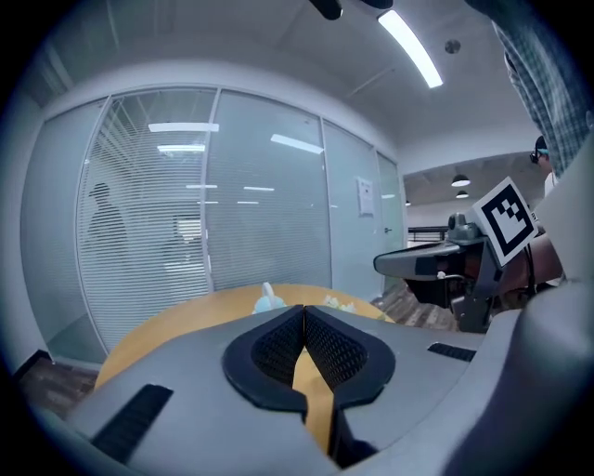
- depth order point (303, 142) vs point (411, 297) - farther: point (411, 297)
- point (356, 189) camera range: 5.2 feet
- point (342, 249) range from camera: 4.7 feet
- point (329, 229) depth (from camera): 4.4 feet
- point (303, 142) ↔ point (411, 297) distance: 8.0 feet
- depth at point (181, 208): 2.4 feet
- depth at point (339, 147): 4.8 feet
